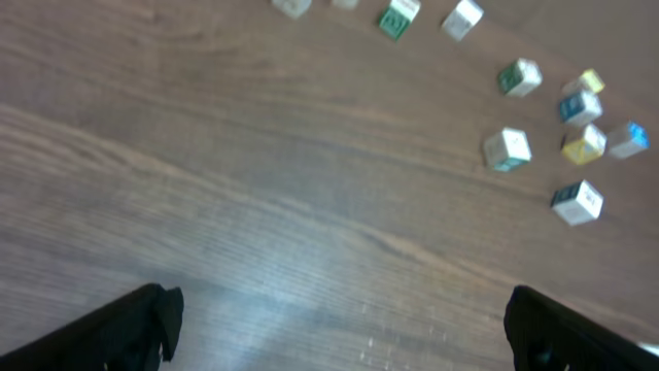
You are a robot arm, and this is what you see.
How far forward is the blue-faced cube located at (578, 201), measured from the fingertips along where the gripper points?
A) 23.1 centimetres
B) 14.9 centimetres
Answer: A
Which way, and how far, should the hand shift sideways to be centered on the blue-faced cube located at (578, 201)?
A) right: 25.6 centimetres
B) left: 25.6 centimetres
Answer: A
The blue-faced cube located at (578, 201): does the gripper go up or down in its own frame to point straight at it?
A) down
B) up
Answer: A
